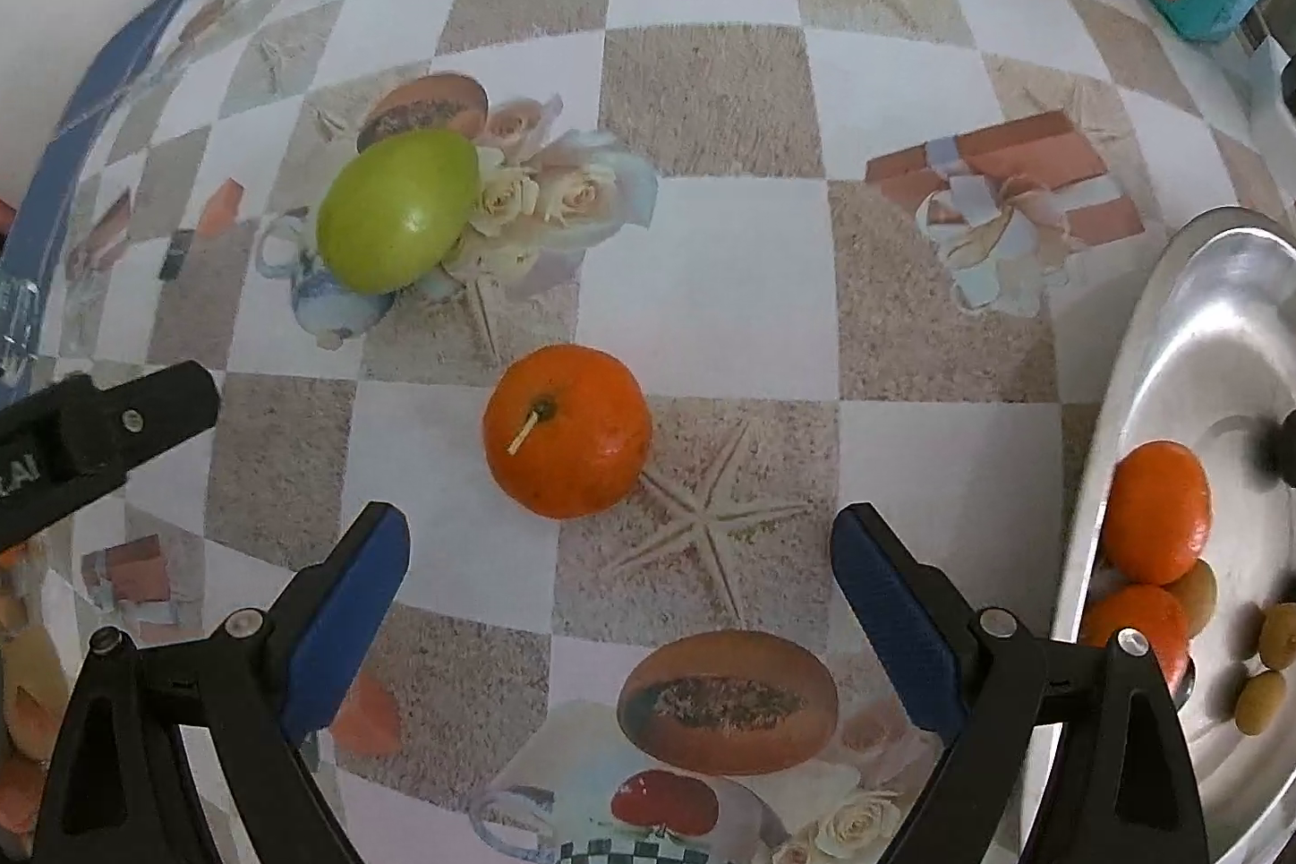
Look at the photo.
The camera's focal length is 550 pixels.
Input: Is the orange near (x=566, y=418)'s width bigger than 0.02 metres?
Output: Yes
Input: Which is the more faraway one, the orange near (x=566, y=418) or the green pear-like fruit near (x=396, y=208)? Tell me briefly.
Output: My answer is the green pear-like fruit.
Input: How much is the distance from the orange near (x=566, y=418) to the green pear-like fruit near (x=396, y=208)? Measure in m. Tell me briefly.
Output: They're about 0.071 metres apart.
